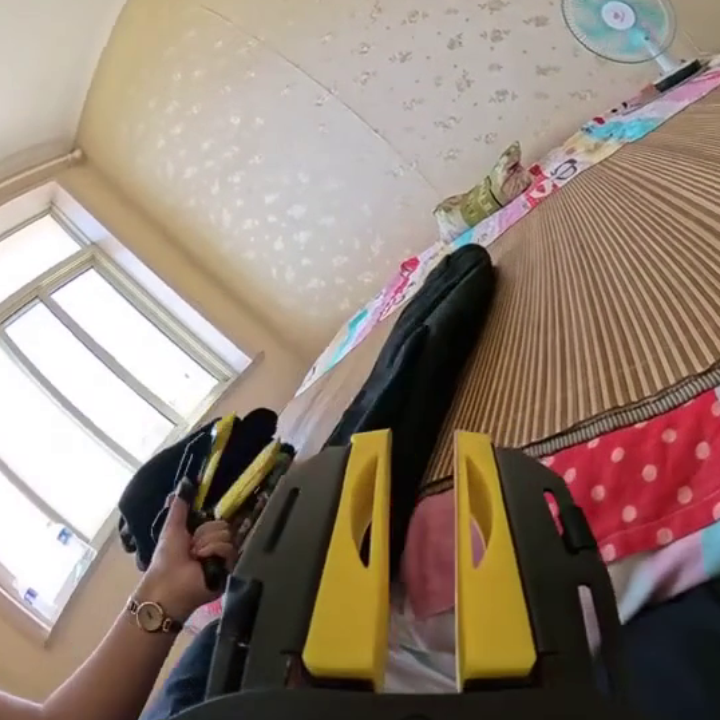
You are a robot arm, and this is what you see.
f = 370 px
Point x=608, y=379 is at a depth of 24.8 cm.
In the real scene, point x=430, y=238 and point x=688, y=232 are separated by 190.3 cm, point to point.
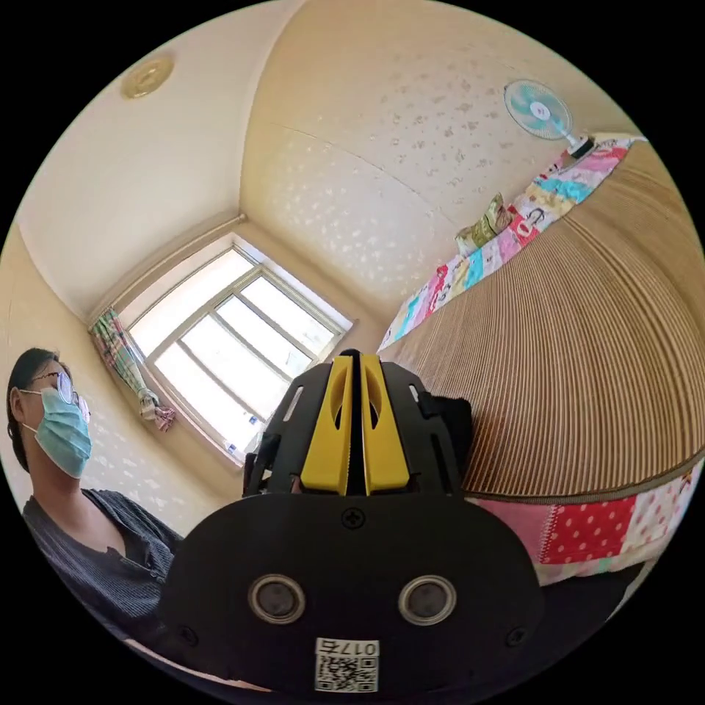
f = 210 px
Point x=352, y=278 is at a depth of 258.9 cm.
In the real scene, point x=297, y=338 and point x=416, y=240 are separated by 182.1 cm, point to point.
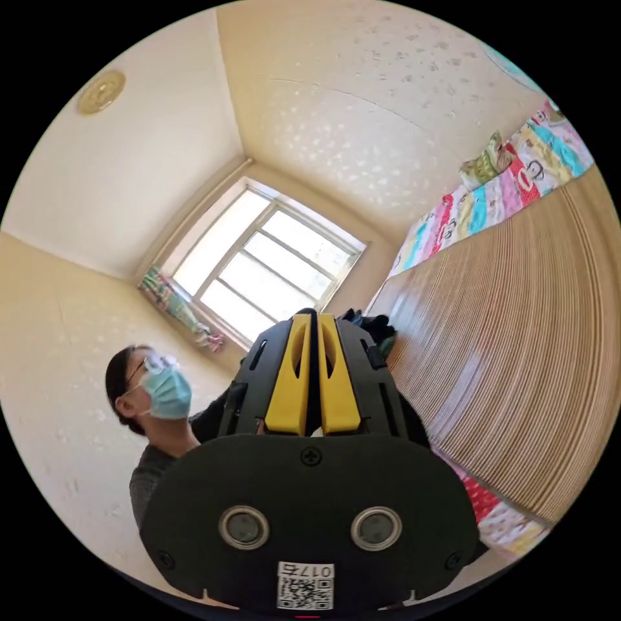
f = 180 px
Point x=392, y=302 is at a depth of 129.6 cm.
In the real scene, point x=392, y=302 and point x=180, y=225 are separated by 314.4 cm, point to point.
